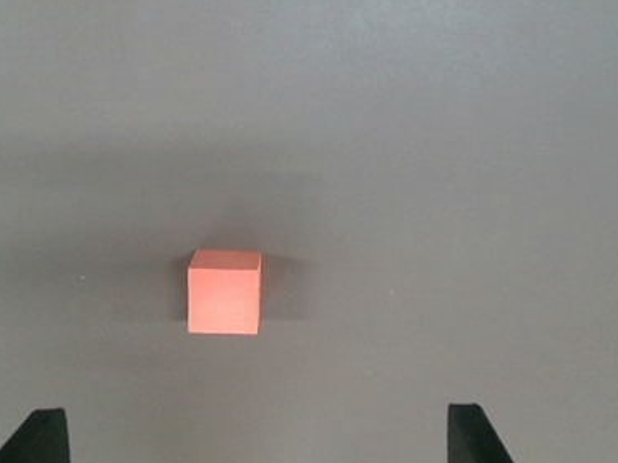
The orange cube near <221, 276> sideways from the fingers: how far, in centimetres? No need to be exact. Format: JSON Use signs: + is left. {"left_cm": 5}
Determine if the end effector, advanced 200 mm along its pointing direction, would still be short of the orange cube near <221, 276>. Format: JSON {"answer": true}
